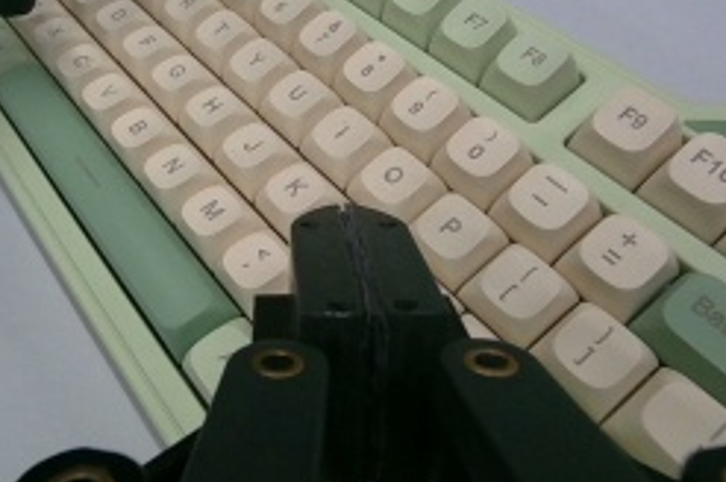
**Question:** What displacement of the space bar at pixel x=186, y=307, in camera-frame left/right, up/down and forward/back, would make it coincide with the keyboard at pixel x=251, y=72? Answer in m. Use signs: + is left and down and forward.
**Answer:** [-0.013, -0.061, +0.034]

**Question:** From what you can see, is the space bar narrow enough to fit between fingers opened to 0.031 metres? (yes/no)
**Answer:** Yes.

